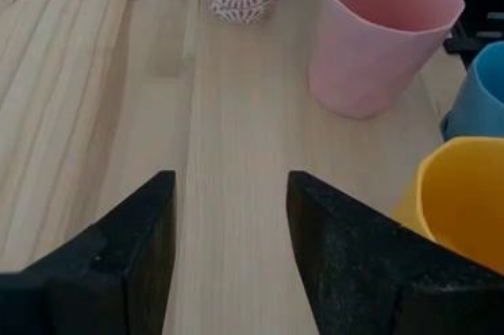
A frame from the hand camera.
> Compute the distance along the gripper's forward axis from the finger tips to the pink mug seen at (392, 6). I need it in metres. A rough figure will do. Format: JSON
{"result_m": 0.24}
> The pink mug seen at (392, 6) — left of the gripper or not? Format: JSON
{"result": false}
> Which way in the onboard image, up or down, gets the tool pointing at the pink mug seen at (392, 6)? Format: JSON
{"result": "up"}
